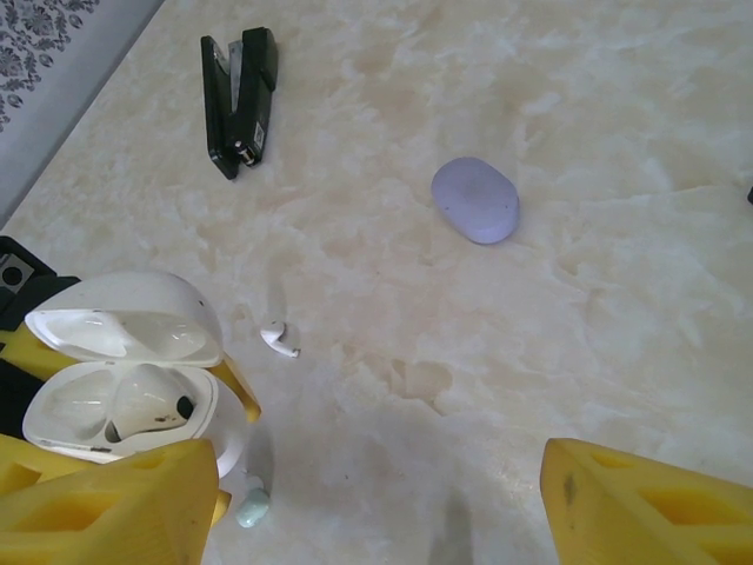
Input: Horizontal and vertical move so the jaws point at the black stapler seen at (239,85)? Report lengths in millimetres. Just the number. Positive means right and up.
Output: -119, 57
Input: Is the white earbud seen at (273,332) leftward or rightward of the gripper?
Output: left
Input: Project the fingertip-to-black stapler seen at (239,85) vector onto the approach axis: how long is it? Report lengths in millimetres. Just the number.
Output: 370
Input: How far is the white earbud seen at (273,332) beyond where the jaws currently end, along the gripper axis? Report lengths in millimetres. Just the number.
Output: 203
